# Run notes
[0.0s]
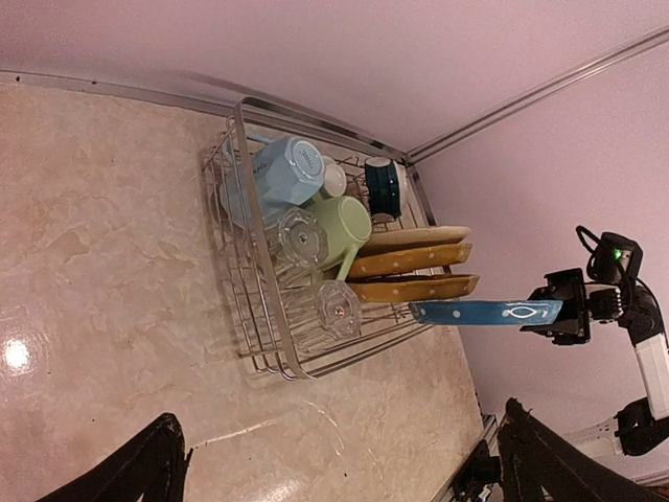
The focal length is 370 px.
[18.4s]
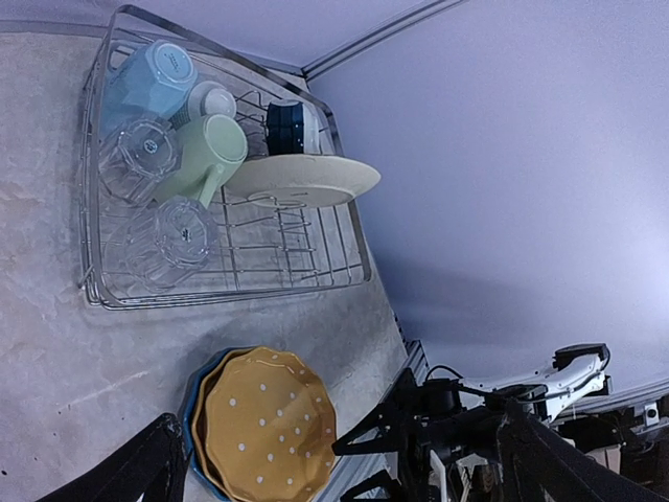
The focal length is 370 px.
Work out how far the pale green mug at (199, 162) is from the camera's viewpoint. 13.0 inches
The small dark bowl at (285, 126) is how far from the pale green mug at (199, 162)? 7.7 inches
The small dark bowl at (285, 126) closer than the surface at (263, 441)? no
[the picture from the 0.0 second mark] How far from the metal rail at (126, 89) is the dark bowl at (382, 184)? 15.7 inches
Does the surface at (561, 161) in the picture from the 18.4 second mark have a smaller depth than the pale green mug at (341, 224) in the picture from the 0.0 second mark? no
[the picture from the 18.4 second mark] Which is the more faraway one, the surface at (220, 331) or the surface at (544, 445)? the surface at (220, 331)
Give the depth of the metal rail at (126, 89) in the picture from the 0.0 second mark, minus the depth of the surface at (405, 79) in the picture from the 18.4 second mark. -15.3 inches
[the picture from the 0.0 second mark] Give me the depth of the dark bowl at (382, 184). 22.4 inches
